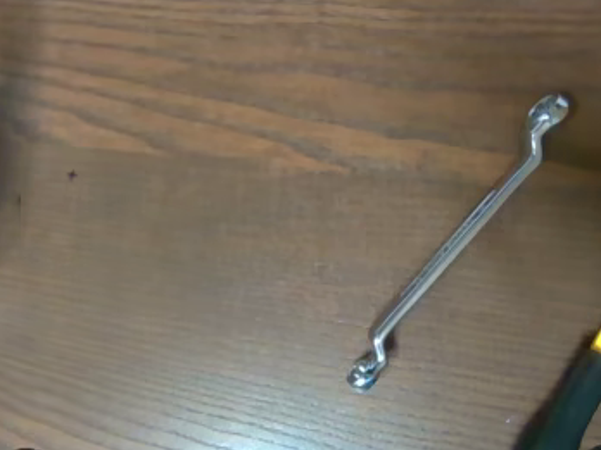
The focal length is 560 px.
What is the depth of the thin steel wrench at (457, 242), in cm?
26.4
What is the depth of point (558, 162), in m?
0.261
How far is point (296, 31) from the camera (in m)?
0.296
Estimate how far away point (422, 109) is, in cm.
27.8
